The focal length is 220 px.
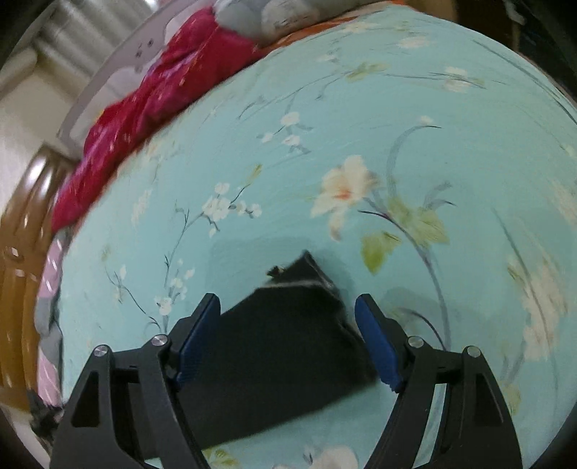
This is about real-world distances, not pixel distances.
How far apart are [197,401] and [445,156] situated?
30.6 centimetres

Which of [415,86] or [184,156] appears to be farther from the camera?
[184,156]

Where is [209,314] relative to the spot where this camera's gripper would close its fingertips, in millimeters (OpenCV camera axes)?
(-40, 3, -27)

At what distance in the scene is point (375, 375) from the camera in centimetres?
11.1

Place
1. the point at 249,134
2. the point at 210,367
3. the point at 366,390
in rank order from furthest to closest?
1. the point at 249,134
2. the point at 210,367
3. the point at 366,390

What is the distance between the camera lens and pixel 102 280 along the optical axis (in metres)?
0.325

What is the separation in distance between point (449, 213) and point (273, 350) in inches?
6.33

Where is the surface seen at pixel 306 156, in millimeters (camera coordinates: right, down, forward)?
(20, -79, 210)

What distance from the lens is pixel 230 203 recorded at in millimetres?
229

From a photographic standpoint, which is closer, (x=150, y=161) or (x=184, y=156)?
(x=184, y=156)

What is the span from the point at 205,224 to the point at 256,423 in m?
0.203

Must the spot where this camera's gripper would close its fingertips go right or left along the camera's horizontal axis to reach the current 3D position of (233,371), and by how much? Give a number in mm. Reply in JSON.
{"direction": "left", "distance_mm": 44}

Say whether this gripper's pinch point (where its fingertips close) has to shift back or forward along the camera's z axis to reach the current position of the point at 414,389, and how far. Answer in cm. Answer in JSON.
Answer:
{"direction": "back", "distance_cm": 8.2}

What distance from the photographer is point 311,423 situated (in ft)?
0.363

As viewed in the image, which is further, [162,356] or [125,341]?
[125,341]

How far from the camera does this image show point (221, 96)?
15.57 inches

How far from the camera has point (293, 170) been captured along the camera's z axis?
0.209 m

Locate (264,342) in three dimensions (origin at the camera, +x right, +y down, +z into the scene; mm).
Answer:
(-16, 80, 151)

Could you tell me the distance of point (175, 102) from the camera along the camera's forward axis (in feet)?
1.499

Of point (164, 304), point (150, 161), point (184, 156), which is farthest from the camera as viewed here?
point (150, 161)

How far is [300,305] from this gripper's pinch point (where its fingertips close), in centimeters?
2.7

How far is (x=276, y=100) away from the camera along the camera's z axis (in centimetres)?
28.5

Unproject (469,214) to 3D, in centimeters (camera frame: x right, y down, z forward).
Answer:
(13.1, -1.5, 11.7)

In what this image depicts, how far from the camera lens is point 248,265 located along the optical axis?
0.187m

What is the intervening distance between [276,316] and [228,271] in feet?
0.213

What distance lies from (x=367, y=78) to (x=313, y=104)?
0.086 m

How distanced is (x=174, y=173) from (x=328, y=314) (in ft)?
1.068
